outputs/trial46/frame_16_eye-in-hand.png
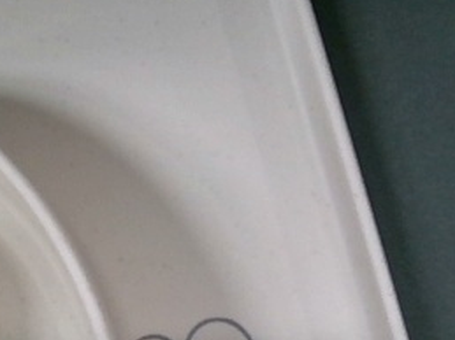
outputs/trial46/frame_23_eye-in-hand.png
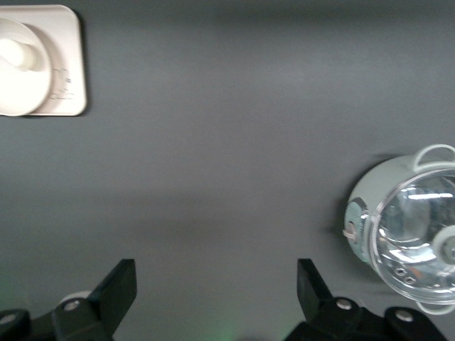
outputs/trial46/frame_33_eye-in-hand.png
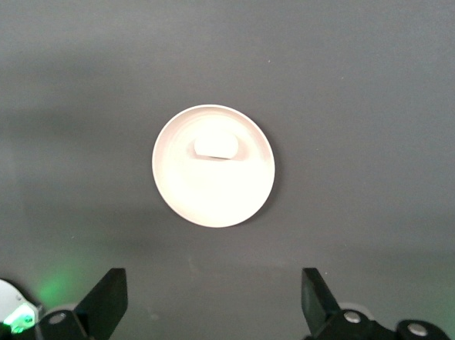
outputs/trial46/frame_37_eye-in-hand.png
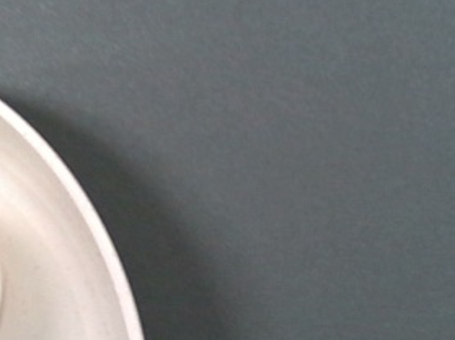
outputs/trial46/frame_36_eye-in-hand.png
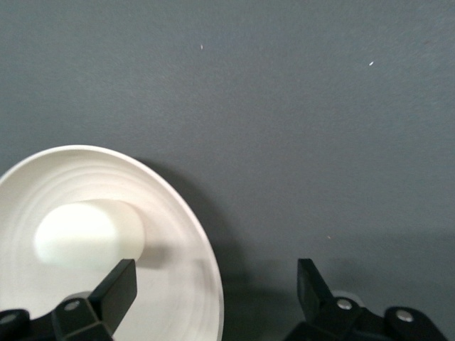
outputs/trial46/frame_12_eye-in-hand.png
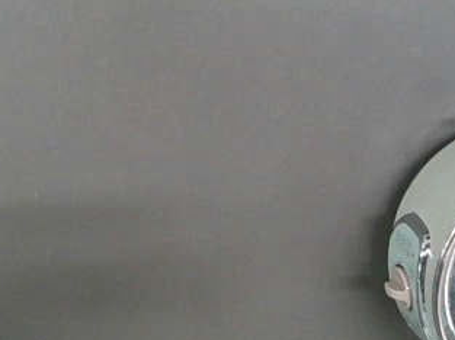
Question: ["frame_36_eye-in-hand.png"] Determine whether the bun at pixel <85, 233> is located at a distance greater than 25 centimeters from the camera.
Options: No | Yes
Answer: No

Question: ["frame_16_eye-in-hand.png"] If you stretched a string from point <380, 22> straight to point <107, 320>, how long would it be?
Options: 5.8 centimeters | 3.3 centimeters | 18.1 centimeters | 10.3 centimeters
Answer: 10.3 centimeters

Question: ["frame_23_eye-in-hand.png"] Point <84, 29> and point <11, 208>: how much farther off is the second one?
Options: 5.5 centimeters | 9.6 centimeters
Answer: 9.6 centimeters

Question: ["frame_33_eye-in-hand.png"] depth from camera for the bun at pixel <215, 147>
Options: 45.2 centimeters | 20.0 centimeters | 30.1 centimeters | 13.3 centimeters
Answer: 45.2 centimeters

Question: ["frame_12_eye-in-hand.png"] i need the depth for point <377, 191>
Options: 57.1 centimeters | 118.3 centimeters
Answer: 57.1 centimeters

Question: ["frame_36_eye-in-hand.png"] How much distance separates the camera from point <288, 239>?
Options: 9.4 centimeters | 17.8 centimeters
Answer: 17.8 centimeters

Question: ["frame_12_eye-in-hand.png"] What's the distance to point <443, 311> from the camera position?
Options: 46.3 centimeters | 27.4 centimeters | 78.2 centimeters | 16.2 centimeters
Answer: 46.3 centimeters

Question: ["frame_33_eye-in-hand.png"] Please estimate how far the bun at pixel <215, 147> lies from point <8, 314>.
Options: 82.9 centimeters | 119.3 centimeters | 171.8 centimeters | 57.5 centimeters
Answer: 57.5 centimeters

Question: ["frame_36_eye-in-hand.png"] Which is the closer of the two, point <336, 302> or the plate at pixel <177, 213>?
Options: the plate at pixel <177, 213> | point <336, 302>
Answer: point <336, 302>

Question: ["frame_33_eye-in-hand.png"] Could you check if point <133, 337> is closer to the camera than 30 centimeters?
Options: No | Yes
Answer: No

